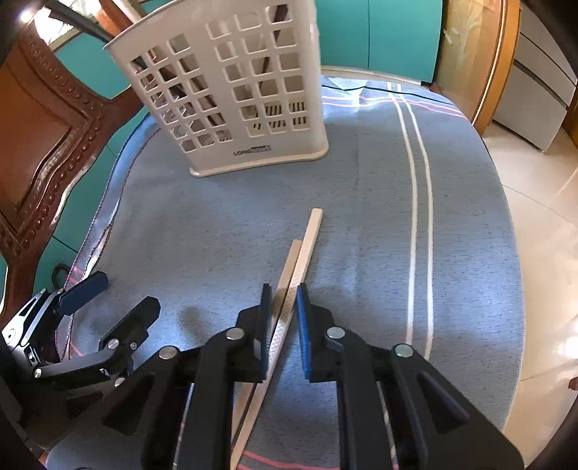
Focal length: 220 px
<question>How far is the surface at (312,142) from where the picture was taken? (Unit: m) Round it. Use a full sentence.</question>
<answer>The surface at (312,142) is at a depth of 0.16 meters.</answer>
<question>distance from camera to the surface at (167,178)? (Unit: m) Round it. Use a full sentence.</question>
<answer>The distance from the camera to the surface at (167,178) is 0.20 meters.</answer>
<question>Please tell me the depth of the surface at (421,137) as seen from the camera. (Unit: m) Round it. Use a full sentence.</question>
<answer>In camera coordinates, the surface at (421,137) has a depth of 0.16 meters.</answer>
<question>distance from camera to the white slotted utensil basket at (231,90)? (Unit: m) Round it. Use a full sentence.</question>
<answer>The distance from the camera to the white slotted utensil basket at (231,90) is 0.12 meters.</answer>
